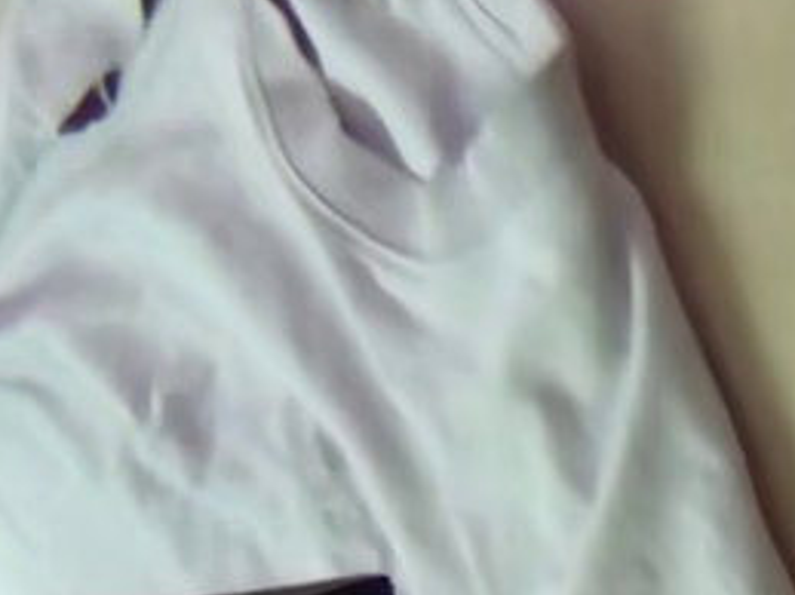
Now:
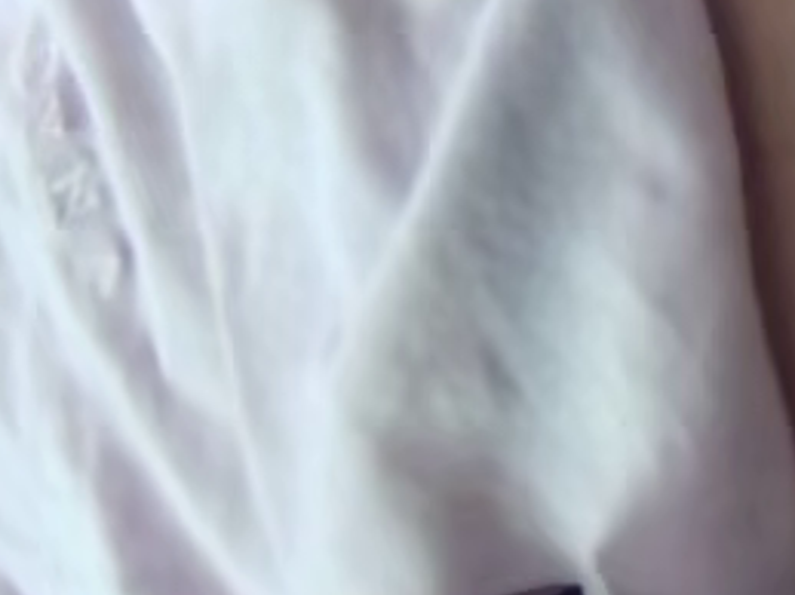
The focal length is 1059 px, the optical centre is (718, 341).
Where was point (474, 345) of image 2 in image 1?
[630, 562]
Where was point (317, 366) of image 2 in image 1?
[539, 590]
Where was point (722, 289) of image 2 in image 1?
[744, 517]
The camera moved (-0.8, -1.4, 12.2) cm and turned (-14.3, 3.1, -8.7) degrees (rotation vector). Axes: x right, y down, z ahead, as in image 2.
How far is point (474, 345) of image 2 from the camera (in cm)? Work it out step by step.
In image 1: (630, 562)
Lens distortion: small
Without the rotation = (630, 562) rotated by (14.3, -3.1, 8.7) degrees = (562, 276)
Disparity in x = 562 - 474 = 88 px
Pixels from centre = 562 - 718 = -156 px
Depth = (focal length * move right - pixels from centre * move ahead) / disparity = (1059 * (-0.8) - (-156) * 12.2) / 88 = (-847.2 - (-1903.2)) / 88 = 1056 / 88 = 12.0 cm
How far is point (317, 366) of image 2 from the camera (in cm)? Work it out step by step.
In image 1: (539, 590)
Lens distortion: too large to triangulate
Depth by eye ≈ 13.2 cm
